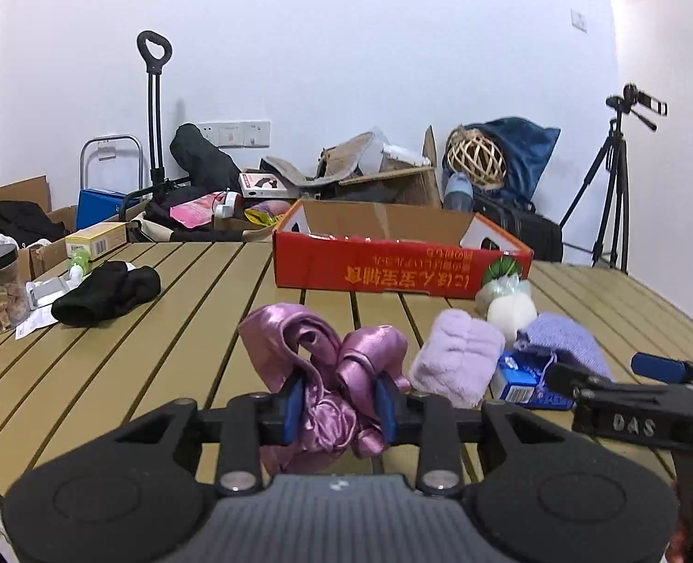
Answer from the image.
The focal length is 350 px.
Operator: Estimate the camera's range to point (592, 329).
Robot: ~14.5 in
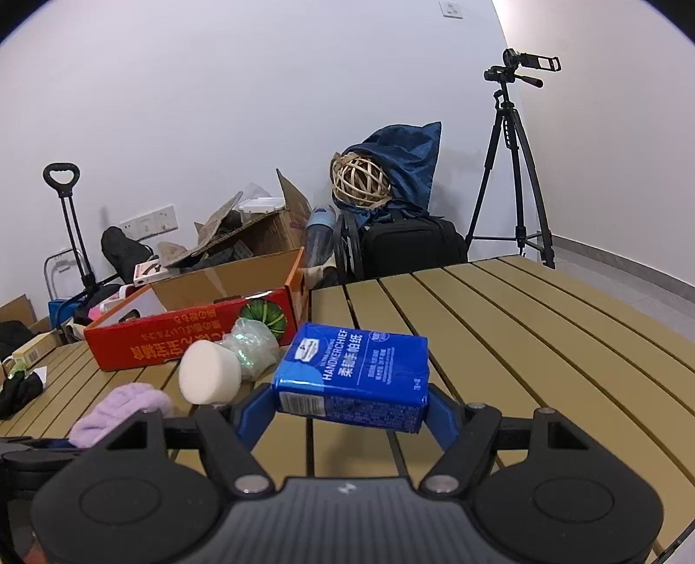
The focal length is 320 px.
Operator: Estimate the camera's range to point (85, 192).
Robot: ~35.9 in
